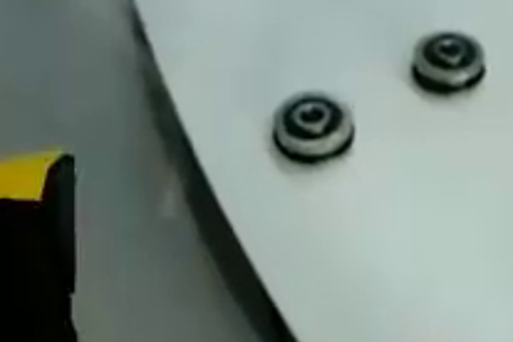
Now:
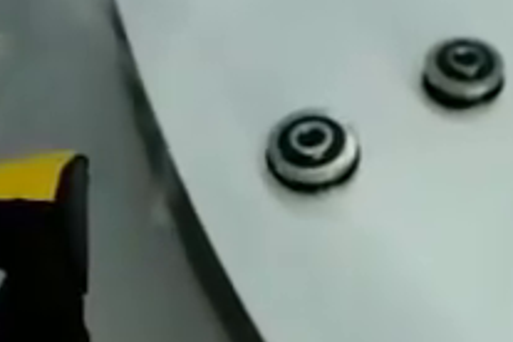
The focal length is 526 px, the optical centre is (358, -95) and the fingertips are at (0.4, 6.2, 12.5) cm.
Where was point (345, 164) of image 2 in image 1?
[341, 139]
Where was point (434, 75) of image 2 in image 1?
[422, 64]
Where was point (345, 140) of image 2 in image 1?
[342, 118]
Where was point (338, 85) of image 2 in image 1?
[335, 73]
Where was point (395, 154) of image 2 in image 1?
[386, 135]
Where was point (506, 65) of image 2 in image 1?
[486, 55]
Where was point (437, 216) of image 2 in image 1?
[423, 187]
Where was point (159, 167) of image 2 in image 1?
[177, 163]
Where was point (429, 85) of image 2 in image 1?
[417, 73]
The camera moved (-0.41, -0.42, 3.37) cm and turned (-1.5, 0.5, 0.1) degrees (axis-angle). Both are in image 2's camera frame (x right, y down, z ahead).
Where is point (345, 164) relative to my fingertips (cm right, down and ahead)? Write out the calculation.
Match in image 1: (341, 139)
Lens distortion: too large to triangulate
Depth by eye ~ 21.0 cm
Right of the camera ~ -0.6 cm
Down from the camera ~ 11.3 cm
Offset = (right, down, depth) - fingertips = (-0.6, 11.3, 21.0) - (0.4, 6.2, 12.5) = (-1.0, 5.1, 8.5) cm
Between the fingers? no
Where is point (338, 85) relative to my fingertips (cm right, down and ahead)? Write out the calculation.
Match in image 1: (335, 73)
Lens distortion: small
With the camera's turn undone = (335, 73) rotated by (1.5, -0.5, -0.1) degrees = (331, 58)
Parallax in y = 58 - 85 = -27 px
Pixels from centre = 58 - (-95) = 153 px
Depth = (focal length * move down - pixels from centre * move ahead) / parallax = (526 * (-0.42) - 153 * 3.37) / (-27) = (-220.92 - 515.61) / (-27) = -736.53 / (-27) = 27.3 cm
Right of the camera ~ -1.1 cm
Down from the camera ~ 9.8 cm
Offset = (right, down, depth) - fingertips = (-1.1, 9.8, 27.3) - (0.4, 6.2, 12.5) = (-1.5, 3.6, 14.8) cm
Between the fingers? no
